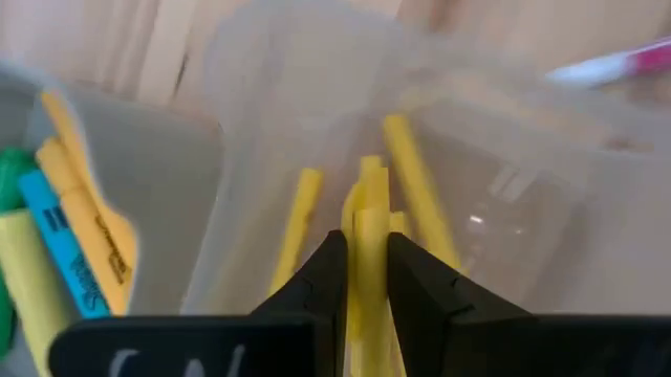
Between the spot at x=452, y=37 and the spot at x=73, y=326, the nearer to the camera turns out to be the spot at x=73, y=326.
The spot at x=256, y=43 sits 15.8 centimeters from the camera.
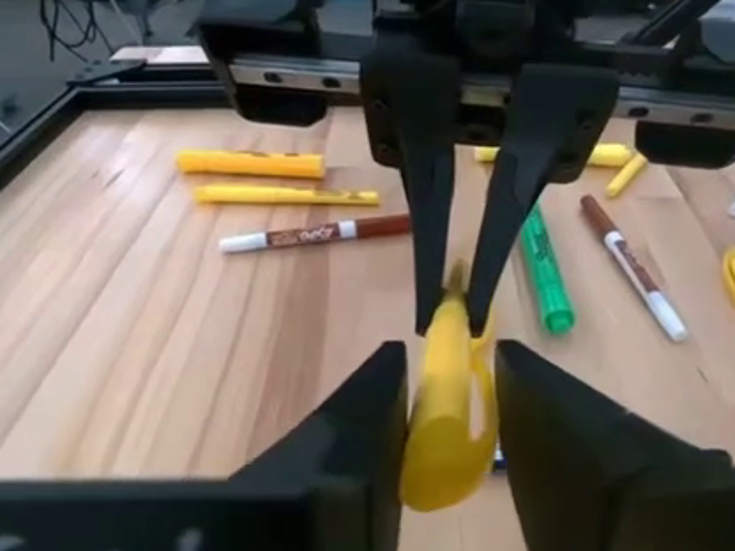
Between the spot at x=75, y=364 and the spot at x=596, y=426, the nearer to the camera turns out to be the spot at x=596, y=426.
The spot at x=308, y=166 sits 44.5 centimeters from the camera.
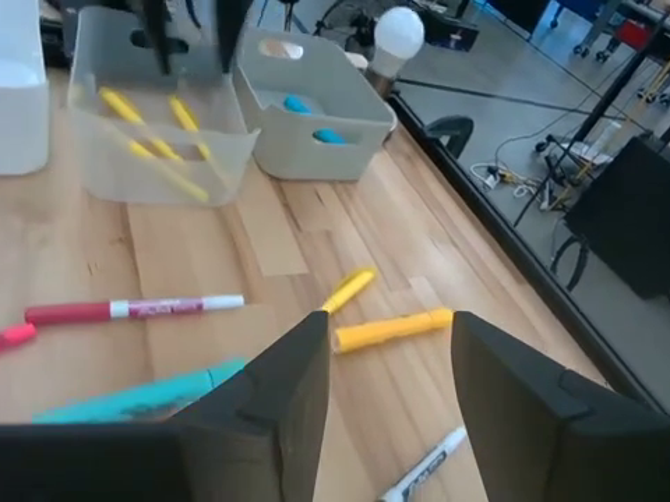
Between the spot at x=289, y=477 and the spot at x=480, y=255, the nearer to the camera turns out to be the spot at x=289, y=477.
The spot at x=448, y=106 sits 309.0 centimeters from the camera.
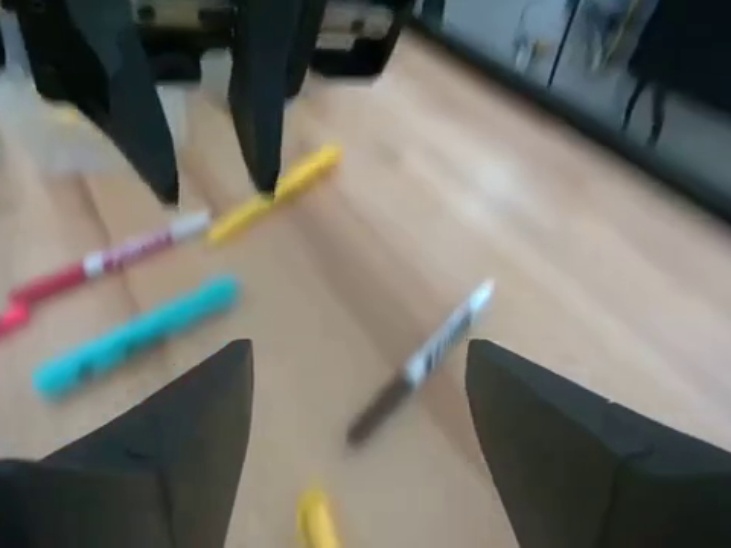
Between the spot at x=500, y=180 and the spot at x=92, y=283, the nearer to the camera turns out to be the spot at x=92, y=283.
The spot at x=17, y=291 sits 28.8 centimeters from the camera.
